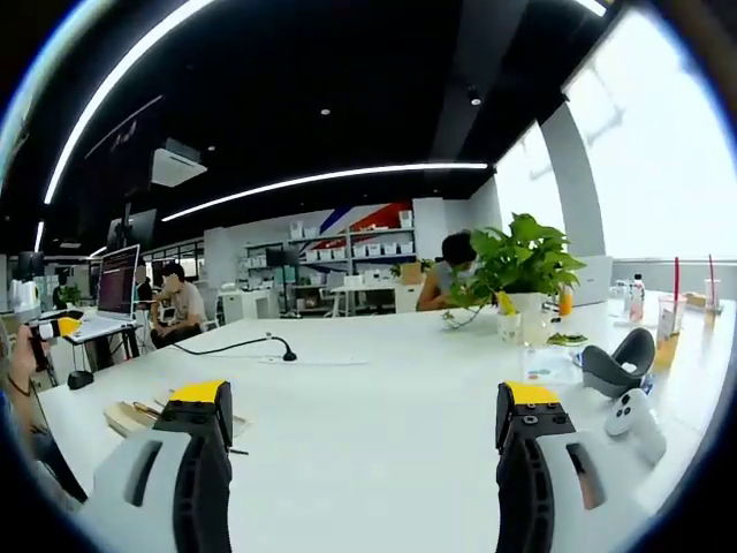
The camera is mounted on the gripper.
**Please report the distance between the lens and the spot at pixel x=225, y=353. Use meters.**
0.633 m or so.

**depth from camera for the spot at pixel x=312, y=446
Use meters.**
Its depth is about 0.253 m.

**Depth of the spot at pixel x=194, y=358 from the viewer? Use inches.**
It's roughly 21.9 in from the lens.

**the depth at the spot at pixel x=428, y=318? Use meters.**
It's 0.972 m away.

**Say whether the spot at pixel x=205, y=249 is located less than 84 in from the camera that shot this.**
No

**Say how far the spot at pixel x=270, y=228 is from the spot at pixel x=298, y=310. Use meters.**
My estimate is 1.982 m.

